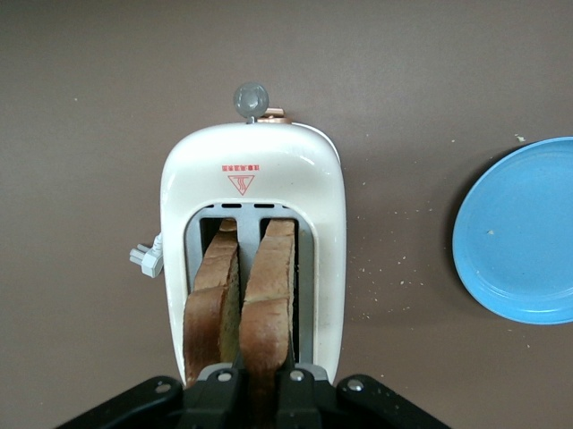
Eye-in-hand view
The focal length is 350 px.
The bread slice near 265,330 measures 1.9 centimeters across.
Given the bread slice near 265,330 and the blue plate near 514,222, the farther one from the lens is the blue plate.
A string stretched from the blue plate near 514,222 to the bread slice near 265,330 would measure 34.7 centimeters.
